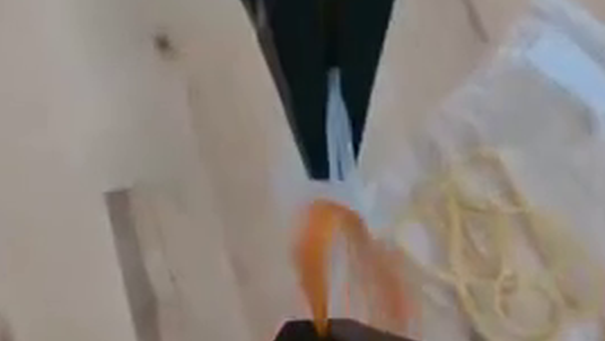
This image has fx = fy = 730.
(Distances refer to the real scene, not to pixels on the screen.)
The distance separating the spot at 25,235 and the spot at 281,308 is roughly 0.106 meters.
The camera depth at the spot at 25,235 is 0.284 meters.
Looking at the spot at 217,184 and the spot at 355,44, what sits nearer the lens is the spot at 355,44.
